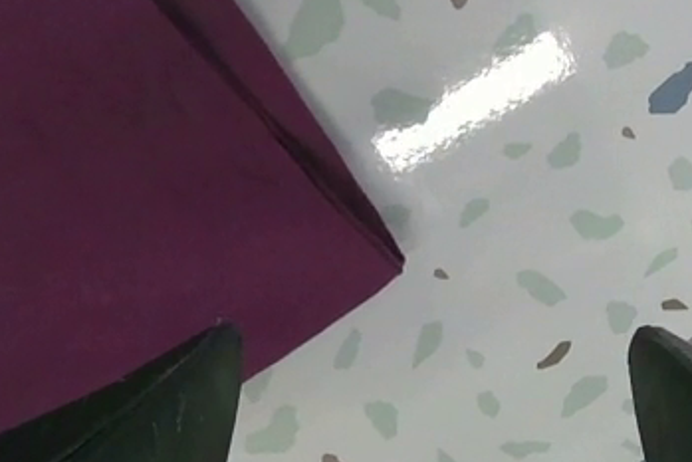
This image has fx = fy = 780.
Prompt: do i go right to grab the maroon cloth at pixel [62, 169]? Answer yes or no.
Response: no

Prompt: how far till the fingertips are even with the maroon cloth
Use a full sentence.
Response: The remaining forward travel before the fingers are even with the maroon cloth is 2.7 inches.

